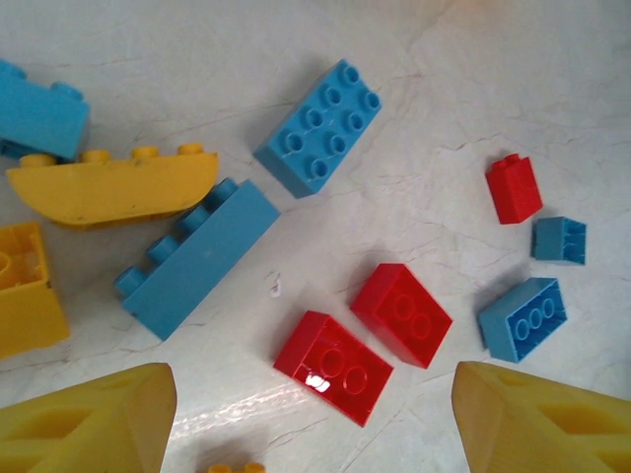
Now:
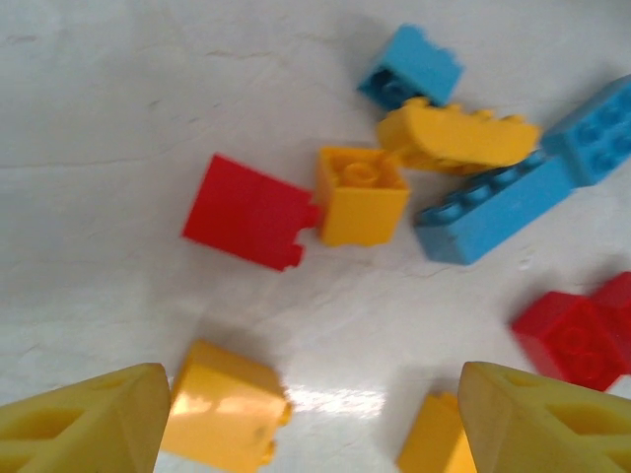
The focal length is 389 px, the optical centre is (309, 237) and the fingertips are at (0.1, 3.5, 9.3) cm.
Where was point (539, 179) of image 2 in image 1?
[230, 214]
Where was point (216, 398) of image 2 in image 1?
out of view
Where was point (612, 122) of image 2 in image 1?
[316, 123]
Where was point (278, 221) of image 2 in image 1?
out of view
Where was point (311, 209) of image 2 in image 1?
out of view
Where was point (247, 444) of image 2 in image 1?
out of view
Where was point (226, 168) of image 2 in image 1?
out of view
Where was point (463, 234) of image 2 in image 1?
[145, 306]
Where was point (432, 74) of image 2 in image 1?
[36, 123]
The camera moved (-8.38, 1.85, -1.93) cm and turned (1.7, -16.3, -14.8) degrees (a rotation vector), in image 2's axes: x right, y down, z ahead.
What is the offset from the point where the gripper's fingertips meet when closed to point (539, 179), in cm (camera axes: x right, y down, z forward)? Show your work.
Match in image 1: (230, 214)
Lens distortion: small
Without the rotation = (230, 214) rotated by (-1.7, 16.3, 14.8) degrees = (347, 221)
Parallax in x = 347 - 539 = -192 px
Pixels from centre = 347 - 309 = 38 px
Depth = (focal length * move right - pixels from centre * move ahead) / parallax = (389 * (-8.38) - 38 * (-1.93)) / (-192) = (-3259.82 - (-73.34)) / (-192) = -3186.48 / (-192) = 16.6 cm
Right of the camera = (x - centre x) * depth / focal length = (539 - 309) * 16.6 / 389 = 9.8 cm
Down from the camera = (y - centre y) * depth / focal length = (179 - 237) * 16.6 / 389 = -2.5 cm
From the fingertips = (right, down, depth) - fingertips = (9.8, -2.5, 16.6) - (0.1, 3.5, 9.3) = (9.7, -6.0, 7.3) cm
Is that point where the fingertips would close? no
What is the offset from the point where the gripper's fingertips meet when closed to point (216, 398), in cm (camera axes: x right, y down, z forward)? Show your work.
Match in image 1: out of view, so can't triangulate
Estimated depth ~ 13.6 cm
Right of the camera = (x - centre x) * depth / focal length = (216 - 309) * 13.6 / 389 = -3.3 cm
Down from the camera = (y - centre y) * depth / focal length = (398 - 237) * 13.6 / 389 = 5.6 cm
From the fingertips = (right, down, depth) - fingertips = (-3.3, 5.6, 13.6) - (0.1, 3.5, 9.3) = (-3.4, 2.1, 4.3) cm
Is that point where the fingertips would close? no
